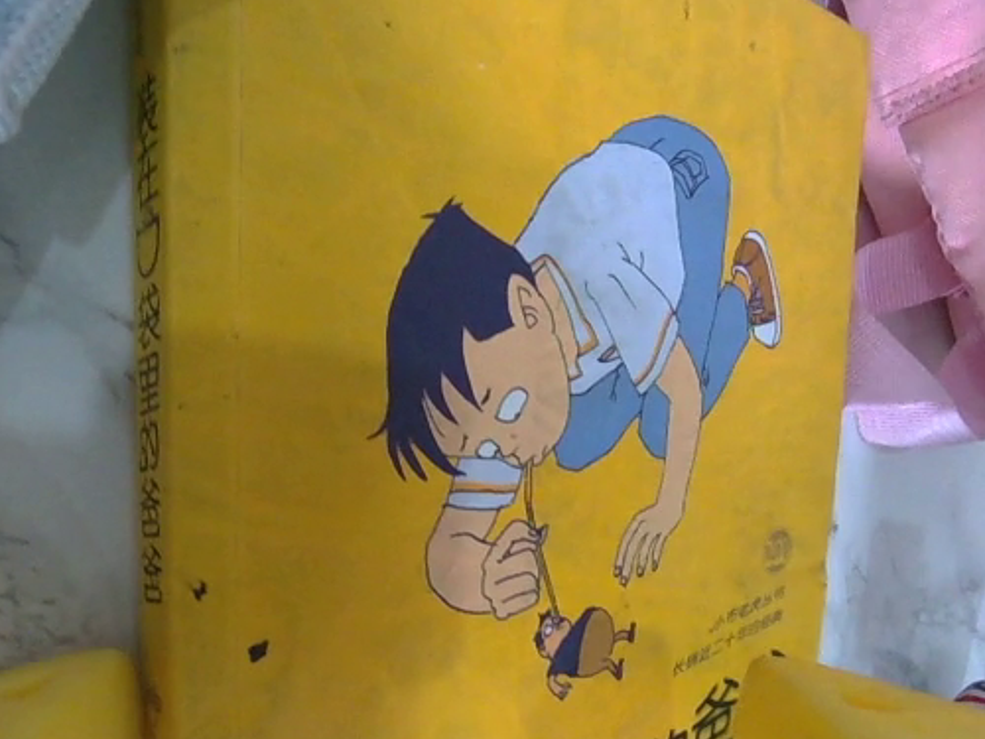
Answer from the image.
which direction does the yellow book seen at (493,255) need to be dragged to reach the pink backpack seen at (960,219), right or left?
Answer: right
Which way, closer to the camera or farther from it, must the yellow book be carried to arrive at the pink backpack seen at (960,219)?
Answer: farther
